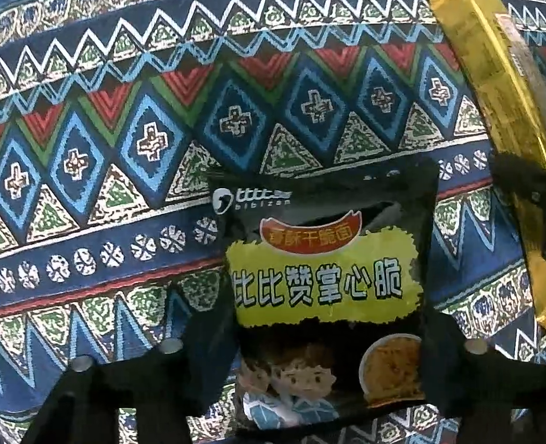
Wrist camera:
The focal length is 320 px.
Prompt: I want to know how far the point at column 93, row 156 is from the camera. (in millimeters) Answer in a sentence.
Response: Along the camera's viewing axis, the point at column 93, row 156 is 110 millimeters out.

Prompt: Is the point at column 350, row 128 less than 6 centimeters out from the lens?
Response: Nope.

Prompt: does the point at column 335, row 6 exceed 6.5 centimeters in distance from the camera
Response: Yep.

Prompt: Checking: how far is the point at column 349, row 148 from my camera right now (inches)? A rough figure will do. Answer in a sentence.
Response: The point at column 349, row 148 appears at a camera distance of 5 inches.

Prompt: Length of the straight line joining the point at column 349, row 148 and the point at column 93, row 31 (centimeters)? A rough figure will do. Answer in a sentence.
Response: A straight line from the point at column 349, row 148 to the point at column 93, row 31 would be 12 centimeters long.

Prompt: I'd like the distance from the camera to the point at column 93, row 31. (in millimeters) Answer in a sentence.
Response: In camera coordinates, the point at column 93, row 31 has a depth of 106 millimeters.

